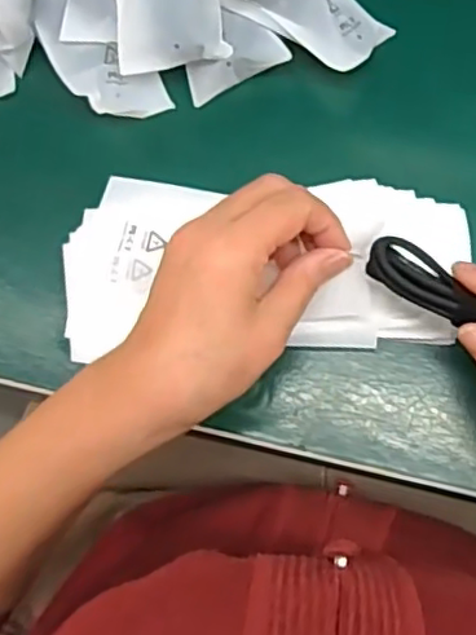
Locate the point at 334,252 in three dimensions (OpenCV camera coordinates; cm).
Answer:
(4.6, -3.1, 35.3)

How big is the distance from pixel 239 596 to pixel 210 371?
0.308 feet

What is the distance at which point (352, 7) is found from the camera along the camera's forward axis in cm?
40.8

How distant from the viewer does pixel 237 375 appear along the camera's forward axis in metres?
0.332

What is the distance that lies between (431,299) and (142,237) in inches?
6.27

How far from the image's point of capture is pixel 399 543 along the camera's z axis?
391mm

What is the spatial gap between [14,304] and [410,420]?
223 mm

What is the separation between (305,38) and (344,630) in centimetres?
29.6

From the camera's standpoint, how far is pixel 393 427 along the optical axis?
1.295ft

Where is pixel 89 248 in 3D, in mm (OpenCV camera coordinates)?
(-78, -39, 411)

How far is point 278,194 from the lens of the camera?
0.337 meters

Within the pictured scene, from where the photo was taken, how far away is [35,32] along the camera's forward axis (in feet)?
1.435

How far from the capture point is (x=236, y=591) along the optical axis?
26.0 cm

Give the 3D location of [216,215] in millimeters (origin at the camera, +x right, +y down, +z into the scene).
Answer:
(-9, -46, 332)

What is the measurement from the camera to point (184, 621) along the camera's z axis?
252 mm

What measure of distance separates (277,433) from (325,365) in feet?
0.138

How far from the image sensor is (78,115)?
1.395ft
